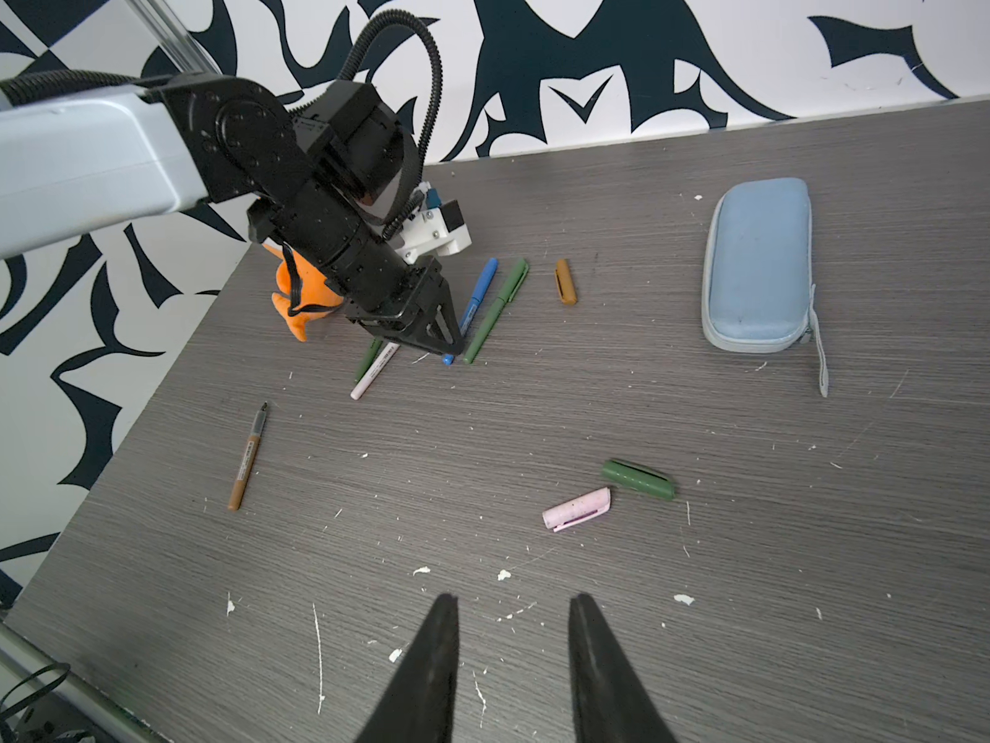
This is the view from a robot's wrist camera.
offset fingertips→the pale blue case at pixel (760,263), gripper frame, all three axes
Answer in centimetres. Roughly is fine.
Right 22 cm; up 1 cm; forward 30 cm
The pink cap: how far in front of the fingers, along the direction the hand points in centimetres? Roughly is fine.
19 cm
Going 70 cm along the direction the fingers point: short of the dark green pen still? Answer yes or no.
No
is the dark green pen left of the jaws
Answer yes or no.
Yes
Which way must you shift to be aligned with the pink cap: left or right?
Right
